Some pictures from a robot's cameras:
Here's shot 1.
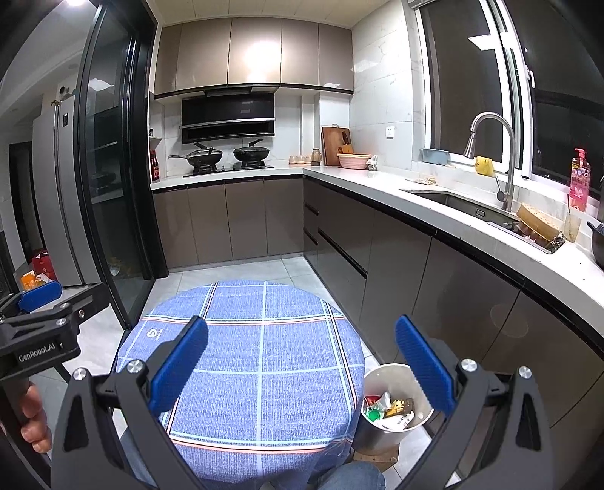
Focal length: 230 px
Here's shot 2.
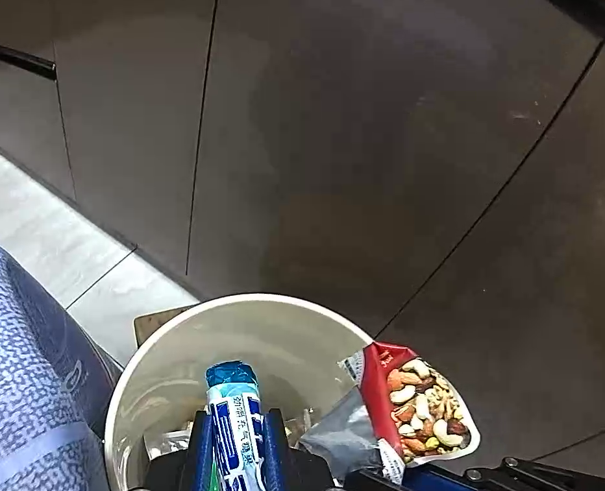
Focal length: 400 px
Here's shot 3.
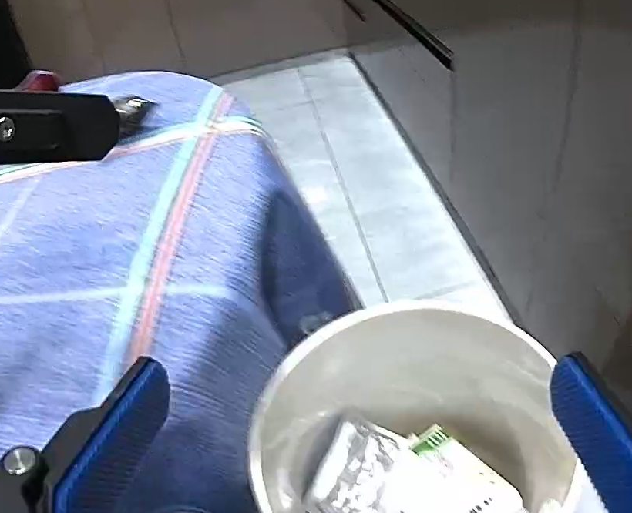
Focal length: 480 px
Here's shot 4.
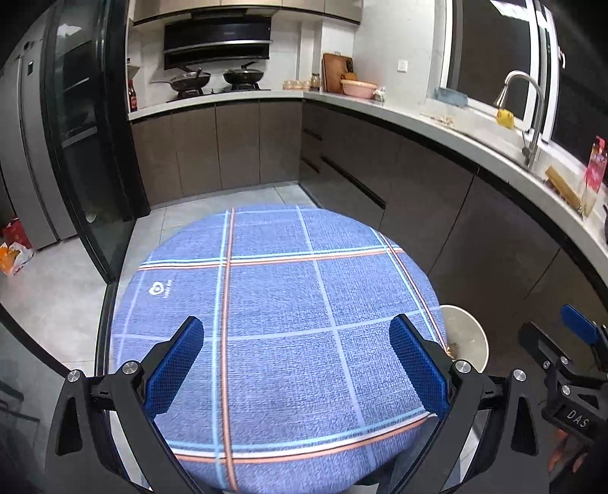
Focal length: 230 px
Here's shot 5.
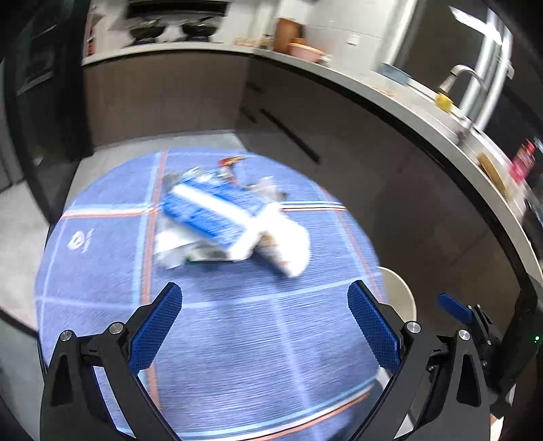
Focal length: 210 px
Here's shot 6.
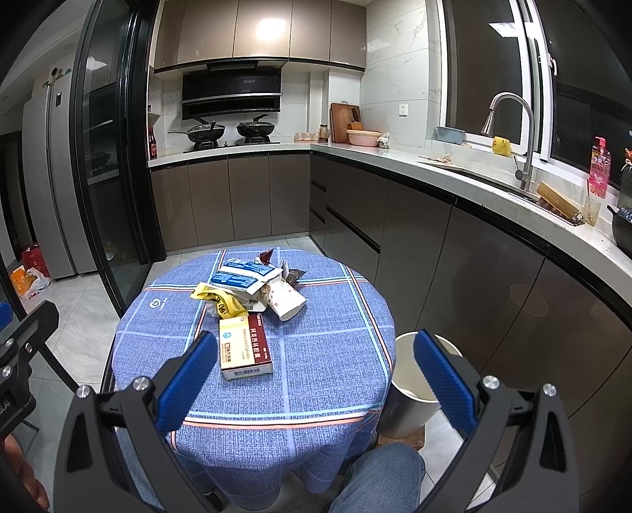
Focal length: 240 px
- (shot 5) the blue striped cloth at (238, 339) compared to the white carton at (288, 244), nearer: The blue striped cloth.
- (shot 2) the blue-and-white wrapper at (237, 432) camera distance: 10 centimeters.
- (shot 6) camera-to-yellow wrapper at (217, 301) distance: 40 centimeters.
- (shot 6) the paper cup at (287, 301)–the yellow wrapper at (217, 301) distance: 13 centimeters.
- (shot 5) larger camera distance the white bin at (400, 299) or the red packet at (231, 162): The white bin.
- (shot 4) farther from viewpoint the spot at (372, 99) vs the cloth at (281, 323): The spot at (372, 99).
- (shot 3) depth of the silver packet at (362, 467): 35 centimeters.
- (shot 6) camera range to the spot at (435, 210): 70 centimeters.
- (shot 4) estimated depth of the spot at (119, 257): 110 centimeters.
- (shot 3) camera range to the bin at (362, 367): 34 centimeters.
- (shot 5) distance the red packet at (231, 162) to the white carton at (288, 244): 18 centimeters.
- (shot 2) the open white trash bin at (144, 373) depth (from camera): 22 centimeters.
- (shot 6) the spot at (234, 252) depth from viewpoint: 65 centimeters.
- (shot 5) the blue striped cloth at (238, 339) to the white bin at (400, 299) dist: 44 centimeters.
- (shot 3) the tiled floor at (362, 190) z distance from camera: 115 centimeters.
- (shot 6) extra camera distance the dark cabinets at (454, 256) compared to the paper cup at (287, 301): 25 centimeters.
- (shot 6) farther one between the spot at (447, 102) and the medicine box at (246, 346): The spot at (447, 102).
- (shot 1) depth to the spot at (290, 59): 152 centimeters.
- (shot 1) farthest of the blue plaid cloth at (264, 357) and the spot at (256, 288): The spot at (256, 288).
